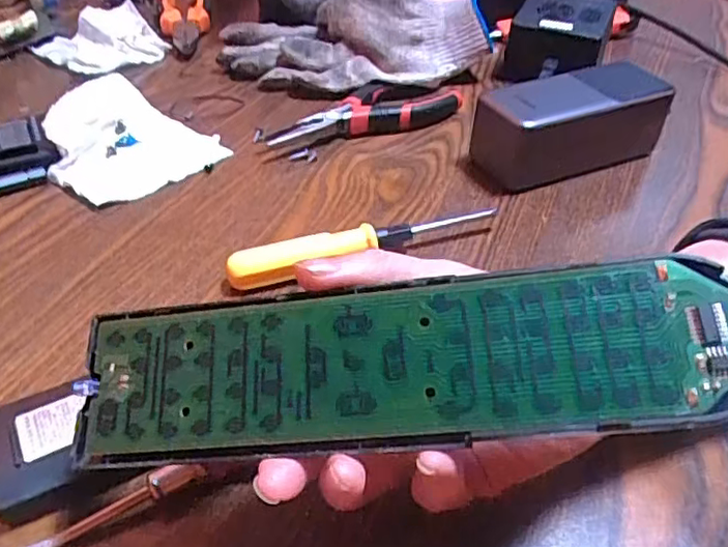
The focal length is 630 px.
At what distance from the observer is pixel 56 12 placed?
576mm

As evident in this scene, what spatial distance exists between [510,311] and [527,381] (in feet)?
0.067

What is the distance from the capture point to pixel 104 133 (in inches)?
17.41

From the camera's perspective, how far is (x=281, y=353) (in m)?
0.190

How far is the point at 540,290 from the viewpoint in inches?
7.15

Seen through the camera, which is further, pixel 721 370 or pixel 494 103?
pixel 494 103

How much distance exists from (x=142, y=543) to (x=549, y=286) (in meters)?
0.174

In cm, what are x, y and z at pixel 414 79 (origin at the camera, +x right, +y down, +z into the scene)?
(4.1, -15.7, 51.0)

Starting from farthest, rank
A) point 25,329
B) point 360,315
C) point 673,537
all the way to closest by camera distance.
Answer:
1. point 25,329
2. point 673,537
3. point 360,315

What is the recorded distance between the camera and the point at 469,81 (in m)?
0.542

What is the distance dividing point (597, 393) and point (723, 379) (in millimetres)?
30

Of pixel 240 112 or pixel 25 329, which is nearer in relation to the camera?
pixel 25 329

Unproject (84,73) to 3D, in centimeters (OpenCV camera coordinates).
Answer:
(-23.0, -16.5, 51.0)

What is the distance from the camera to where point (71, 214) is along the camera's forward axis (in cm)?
37.9

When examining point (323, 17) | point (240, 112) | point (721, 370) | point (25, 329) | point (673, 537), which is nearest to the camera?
point (721, 370)

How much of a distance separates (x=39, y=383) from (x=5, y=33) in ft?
1.251

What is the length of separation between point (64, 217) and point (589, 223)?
32.1cm

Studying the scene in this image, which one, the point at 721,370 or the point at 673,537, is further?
the point at 673,537

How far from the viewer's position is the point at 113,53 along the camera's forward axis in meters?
0.537

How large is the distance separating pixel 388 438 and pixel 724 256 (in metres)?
0.193

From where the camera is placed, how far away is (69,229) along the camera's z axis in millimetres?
368

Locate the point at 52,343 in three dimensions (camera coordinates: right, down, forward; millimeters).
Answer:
(-152, 34, 303)

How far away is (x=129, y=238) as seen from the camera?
367 millimetres
